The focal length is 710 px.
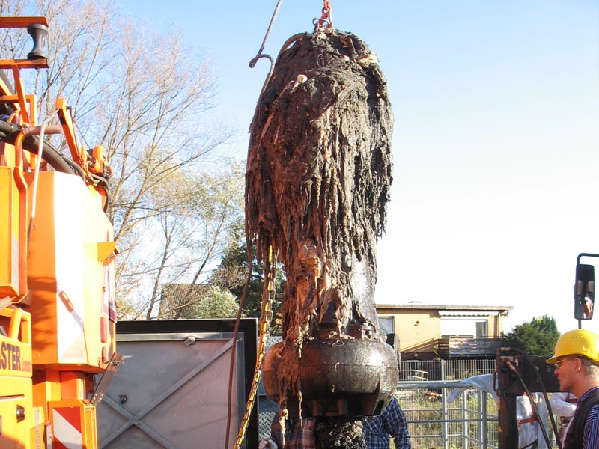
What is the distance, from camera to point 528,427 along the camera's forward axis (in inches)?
339

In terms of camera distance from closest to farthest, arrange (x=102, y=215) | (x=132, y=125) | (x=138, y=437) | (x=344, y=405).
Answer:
(x=344, y=405) → (x=102, y=215) → (x=138, y=437) → (x=132, y=125)

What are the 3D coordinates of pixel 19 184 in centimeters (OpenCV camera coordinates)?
(-140, -20, 355)

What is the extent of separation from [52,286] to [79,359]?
458 millimetres

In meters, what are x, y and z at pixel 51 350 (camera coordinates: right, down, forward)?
(-1.33, 0.68, 3.84)

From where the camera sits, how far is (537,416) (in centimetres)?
459

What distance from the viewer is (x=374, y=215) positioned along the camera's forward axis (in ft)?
10.5

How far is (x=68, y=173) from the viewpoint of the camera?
458 centimetres

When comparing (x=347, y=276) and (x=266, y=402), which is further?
(x=266, y=402)

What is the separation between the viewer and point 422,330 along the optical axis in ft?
126

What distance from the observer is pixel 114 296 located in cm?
514

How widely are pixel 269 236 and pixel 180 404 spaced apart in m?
3.99

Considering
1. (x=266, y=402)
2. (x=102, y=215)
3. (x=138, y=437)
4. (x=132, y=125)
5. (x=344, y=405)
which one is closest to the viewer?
(x=344, y=405)

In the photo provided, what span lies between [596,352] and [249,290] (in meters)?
18.3

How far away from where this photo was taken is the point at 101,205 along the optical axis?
520 cm

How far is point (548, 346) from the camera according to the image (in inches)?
1204

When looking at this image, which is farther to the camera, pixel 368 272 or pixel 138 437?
pixel 138 437

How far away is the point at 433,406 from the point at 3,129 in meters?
10.5

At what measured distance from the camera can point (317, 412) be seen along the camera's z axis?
2912 millimetres

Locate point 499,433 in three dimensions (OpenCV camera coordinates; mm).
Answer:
(1443, 1514, 5160)

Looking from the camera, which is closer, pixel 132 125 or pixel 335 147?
pixel 335 147

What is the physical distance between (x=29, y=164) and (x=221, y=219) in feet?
61.3

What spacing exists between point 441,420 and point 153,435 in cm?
435
